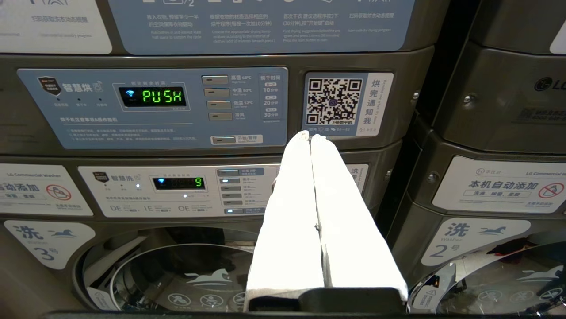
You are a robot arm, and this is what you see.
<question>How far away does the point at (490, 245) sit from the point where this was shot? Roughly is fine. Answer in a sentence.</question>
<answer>I'd say 53cm.</answer>
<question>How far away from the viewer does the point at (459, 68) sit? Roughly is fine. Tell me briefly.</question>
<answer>36cm, roughly.</answer>
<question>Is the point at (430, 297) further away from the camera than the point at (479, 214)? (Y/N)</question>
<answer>Y</answer>
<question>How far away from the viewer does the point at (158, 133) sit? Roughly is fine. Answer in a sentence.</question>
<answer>The camera is 35cm from the point at (158, 133).</answer>
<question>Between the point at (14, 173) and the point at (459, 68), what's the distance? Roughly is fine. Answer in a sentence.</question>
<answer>It comes to 61cm.</answer>
